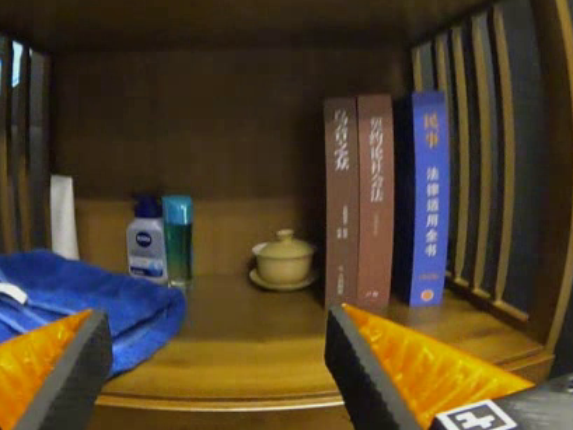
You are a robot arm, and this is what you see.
How much deeper does the teal container seen at (175,237) sit in the image than the spot at (153,336)? Answer in inches. Tell me briefly.
Answer:
I'd say 6.2 inches.
how far away is the small lidded ceramic cup seen at (285,258) from the camera in this shot
Answer in inches. Tell me briefly.
Answer:
Somewhere near 21.9 inches.
Quick sanity check: the spot at (418,107) more than 8 inches out from the camera?
Answer:
Yes.
